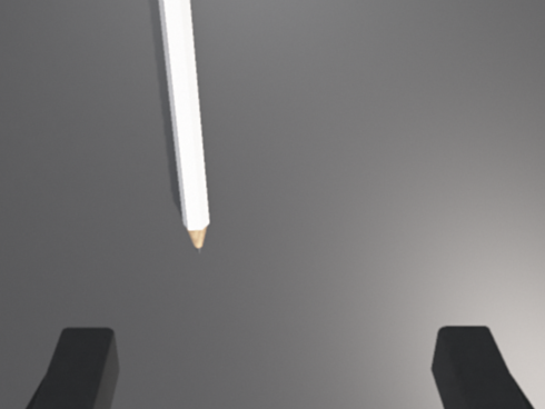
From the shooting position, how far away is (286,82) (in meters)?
0.22

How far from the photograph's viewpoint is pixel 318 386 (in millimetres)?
291

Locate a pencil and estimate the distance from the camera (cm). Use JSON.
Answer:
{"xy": [181, 78], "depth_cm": 20.7}

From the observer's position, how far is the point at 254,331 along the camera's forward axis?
0.901ft

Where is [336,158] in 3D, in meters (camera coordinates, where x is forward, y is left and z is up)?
(0.232, -0.023, 0.016)

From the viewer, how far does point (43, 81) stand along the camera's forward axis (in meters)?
0.22

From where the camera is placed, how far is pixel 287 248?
253mm

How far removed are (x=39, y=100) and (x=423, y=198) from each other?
5.53 inches

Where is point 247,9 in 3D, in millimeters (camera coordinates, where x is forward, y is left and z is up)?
(204, 8, 62)

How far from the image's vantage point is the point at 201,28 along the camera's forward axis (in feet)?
0.68

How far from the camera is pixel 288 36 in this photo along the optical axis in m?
0.21

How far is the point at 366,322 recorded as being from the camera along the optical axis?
272mm
